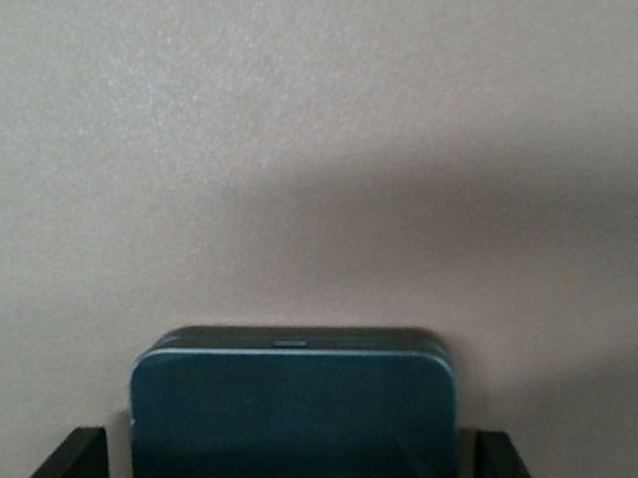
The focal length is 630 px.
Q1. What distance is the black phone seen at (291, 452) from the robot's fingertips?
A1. 2.9 cm in a straight line.

